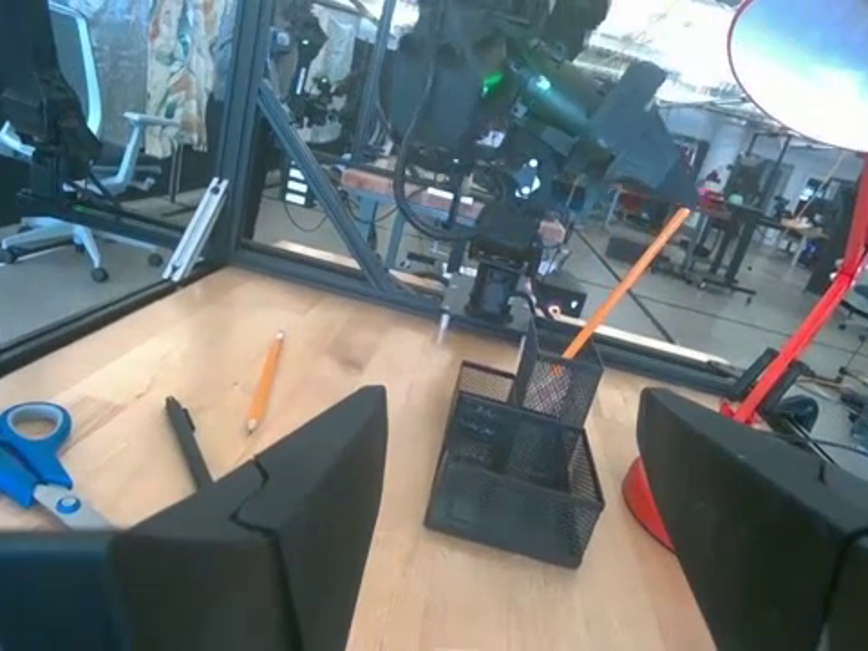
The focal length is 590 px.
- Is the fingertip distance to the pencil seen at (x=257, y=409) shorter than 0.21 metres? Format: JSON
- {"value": false}
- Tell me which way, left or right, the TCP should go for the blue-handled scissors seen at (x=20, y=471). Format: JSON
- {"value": "left"}
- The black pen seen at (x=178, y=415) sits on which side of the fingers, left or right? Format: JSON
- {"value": "left"}
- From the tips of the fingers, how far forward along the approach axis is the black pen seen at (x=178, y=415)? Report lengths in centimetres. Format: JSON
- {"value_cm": 28.0}
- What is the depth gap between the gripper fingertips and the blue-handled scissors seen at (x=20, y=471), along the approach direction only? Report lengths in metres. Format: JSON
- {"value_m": 0.188}
